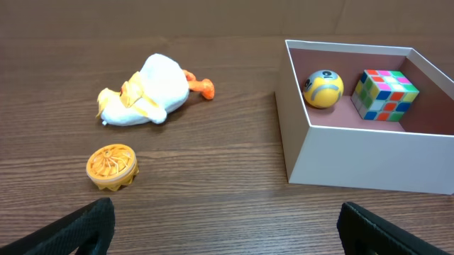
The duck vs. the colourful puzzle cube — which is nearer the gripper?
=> duck
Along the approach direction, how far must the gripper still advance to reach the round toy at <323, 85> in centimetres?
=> 25.7
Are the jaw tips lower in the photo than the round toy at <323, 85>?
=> yes
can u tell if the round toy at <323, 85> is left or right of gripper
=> right
